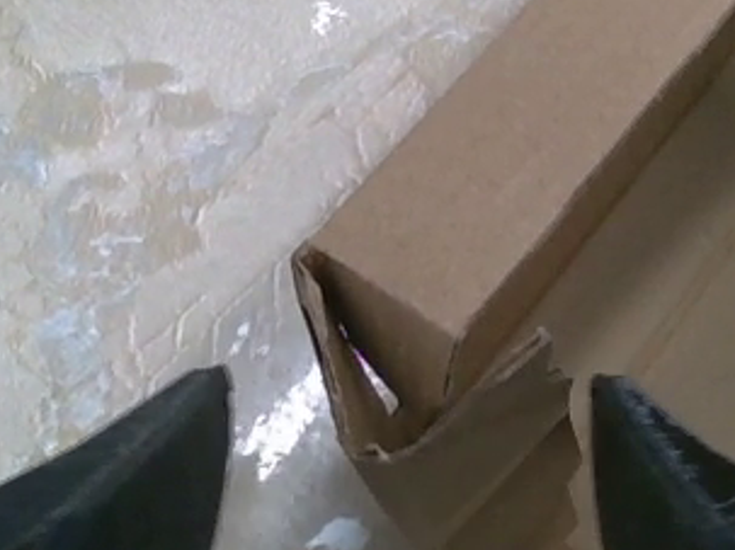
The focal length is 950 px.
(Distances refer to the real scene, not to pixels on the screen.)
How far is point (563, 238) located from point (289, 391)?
0.260 feet

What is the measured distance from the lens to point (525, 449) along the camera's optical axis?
0.432ft

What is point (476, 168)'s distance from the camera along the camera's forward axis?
0.113m

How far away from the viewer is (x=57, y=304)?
191 mm

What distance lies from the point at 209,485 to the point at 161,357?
0.059m

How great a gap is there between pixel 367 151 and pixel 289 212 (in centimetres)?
2.2

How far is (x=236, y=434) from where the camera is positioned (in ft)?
0.601

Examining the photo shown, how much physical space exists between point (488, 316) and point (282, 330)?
3.48 inches

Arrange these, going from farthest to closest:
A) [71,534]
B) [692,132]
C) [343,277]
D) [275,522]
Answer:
[692,132]
[275,522]
[343,277]
[71,534]

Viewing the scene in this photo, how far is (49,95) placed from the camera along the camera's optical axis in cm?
20.7

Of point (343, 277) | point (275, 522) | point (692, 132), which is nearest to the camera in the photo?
point (343, 277)

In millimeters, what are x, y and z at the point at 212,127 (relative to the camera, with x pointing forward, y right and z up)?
(206, -33, 32)

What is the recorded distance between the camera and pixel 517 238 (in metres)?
0.107

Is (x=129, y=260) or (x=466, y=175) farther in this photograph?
(x=129, y=260)

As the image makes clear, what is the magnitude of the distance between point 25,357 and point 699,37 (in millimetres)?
136

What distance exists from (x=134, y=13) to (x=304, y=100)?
0.143ft

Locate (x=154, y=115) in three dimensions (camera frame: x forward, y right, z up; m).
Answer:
(0.206, -0.045, 0.034)

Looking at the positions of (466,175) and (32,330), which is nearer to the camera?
(466,175)

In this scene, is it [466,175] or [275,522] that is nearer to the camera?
[466,175]

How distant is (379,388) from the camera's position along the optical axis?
121 mm

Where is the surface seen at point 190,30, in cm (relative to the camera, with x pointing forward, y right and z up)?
(21.4, -3.9, 5.5)

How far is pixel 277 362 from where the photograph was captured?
0.188 meters

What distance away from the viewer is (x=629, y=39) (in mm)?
118
